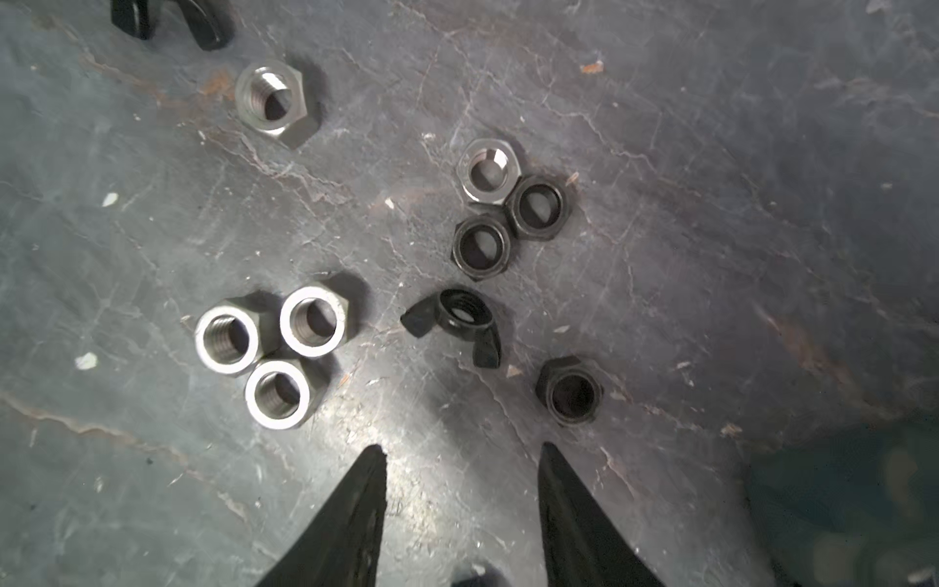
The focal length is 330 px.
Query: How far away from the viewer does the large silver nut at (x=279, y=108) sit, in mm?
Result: Roughly 124 mm
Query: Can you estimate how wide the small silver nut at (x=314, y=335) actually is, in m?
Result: Roughly 0.024 m
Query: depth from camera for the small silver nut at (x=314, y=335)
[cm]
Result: Roughly 12.4 cm
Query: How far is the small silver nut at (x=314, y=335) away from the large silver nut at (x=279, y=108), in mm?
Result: Roughly 81 mm
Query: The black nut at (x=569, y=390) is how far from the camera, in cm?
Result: Roughly 12.1 cm
